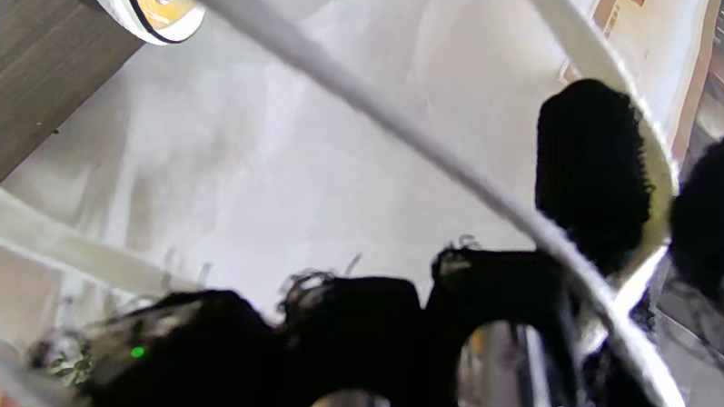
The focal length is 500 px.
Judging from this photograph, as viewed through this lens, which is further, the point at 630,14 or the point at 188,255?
the point at 630,14

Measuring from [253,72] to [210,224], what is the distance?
0.143 m

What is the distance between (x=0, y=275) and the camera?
0.377 meters

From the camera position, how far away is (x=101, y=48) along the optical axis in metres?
0.370

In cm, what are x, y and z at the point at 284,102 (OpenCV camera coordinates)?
(-6.9, -9.3, 47.1)

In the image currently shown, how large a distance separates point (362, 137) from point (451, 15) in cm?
17.8

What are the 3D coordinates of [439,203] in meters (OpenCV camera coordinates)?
(0.083, 0.000, 0.519)

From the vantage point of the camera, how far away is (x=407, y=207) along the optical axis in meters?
0.504

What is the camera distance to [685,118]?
26.45 inches

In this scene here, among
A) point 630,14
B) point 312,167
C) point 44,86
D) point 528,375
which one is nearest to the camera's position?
point 528,375

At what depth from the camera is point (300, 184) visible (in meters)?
0.468

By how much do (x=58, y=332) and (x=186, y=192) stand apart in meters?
0.135

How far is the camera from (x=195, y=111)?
44.2 cm

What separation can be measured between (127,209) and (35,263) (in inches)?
2.74

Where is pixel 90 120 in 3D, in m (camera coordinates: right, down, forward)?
(-0.206, -0.064, 0.411)

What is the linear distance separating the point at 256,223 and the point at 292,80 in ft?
0.455

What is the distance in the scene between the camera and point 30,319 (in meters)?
0.381

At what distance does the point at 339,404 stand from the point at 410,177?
451 millimetres

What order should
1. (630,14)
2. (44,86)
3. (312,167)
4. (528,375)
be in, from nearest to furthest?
(528,375) < (44,86) < (312,167) < (630,14)

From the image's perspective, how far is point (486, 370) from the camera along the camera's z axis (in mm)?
63

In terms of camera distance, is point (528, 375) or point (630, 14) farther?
point (630, 14)

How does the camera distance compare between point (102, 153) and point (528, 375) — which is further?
point (102, 153)

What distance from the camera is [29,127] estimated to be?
359 mm
